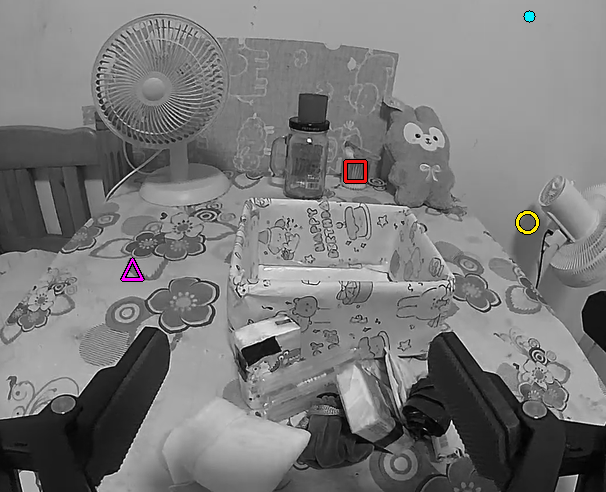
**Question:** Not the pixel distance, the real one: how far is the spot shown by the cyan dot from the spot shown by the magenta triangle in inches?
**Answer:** 37.7 inches

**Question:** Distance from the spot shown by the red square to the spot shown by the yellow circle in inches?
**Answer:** I'd say 22.5 inches.

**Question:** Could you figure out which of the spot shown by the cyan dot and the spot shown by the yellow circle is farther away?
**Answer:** The spot shown by the yellow circle is further away.

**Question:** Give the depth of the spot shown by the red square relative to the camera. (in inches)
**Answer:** The spot shown by the red square sits about 27.3 inches away.

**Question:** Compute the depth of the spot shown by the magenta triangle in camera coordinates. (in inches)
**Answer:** 16.8 inches.

